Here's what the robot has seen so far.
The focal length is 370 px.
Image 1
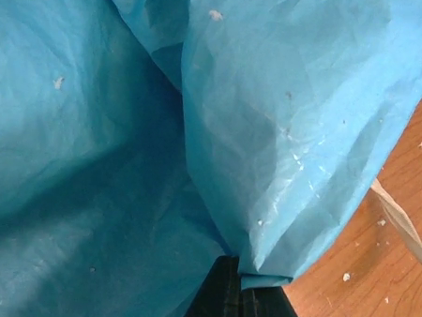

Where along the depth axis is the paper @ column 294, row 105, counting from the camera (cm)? 7.4
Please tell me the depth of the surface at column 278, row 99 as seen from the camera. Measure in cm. 7.4
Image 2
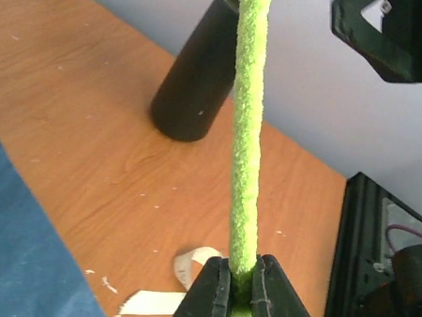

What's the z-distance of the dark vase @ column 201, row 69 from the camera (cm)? 46.9
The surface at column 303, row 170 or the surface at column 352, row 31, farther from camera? surface at column 303, row 170
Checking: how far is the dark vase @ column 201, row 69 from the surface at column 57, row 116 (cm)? 19.5
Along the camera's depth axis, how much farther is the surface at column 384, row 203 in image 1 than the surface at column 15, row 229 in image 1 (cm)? 9.0
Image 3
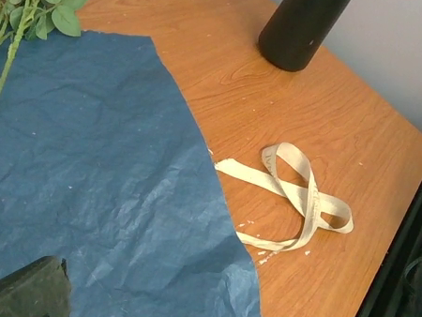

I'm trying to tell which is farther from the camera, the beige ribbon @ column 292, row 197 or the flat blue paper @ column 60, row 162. beige ribbon
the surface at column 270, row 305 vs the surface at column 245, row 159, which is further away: surface at column 245, row 159
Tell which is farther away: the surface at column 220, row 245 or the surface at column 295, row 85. surface at column 295, row 85
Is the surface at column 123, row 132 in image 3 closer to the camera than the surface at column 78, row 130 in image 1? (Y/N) N
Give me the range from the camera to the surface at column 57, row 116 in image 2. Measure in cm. 48.3
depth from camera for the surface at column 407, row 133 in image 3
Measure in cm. 65.0
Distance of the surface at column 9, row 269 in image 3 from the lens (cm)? 28.8
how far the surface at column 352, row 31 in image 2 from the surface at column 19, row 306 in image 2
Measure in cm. 33.0
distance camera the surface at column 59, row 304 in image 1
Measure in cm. 11.8
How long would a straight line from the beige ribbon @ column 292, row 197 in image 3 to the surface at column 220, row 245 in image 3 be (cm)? 12.4
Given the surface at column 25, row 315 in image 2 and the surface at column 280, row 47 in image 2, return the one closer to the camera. surface at column 25, row 315 in image 2
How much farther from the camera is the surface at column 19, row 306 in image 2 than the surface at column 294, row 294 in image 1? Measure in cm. 15.2
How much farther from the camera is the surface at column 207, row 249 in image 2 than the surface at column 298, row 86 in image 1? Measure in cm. 35.6
